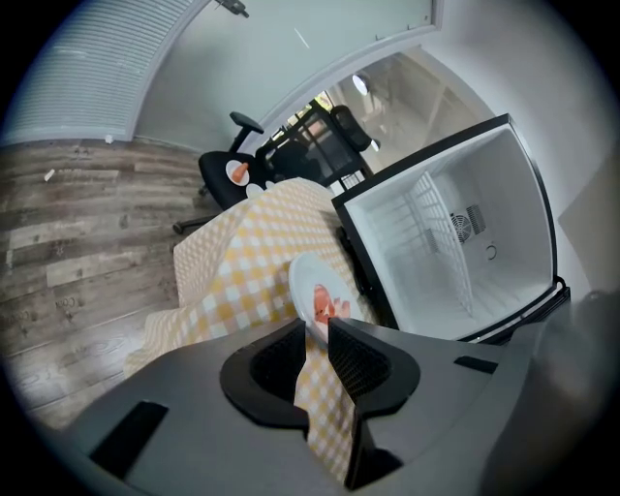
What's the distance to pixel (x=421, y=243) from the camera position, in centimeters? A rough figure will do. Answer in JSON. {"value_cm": 39}
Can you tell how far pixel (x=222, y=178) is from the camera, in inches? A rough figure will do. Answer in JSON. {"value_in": 20}
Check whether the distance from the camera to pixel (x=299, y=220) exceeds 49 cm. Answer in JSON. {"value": false}
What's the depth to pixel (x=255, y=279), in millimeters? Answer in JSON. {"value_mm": 120}
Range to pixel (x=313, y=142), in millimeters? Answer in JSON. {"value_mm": 836}
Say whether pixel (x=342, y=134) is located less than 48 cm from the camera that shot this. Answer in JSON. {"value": false}
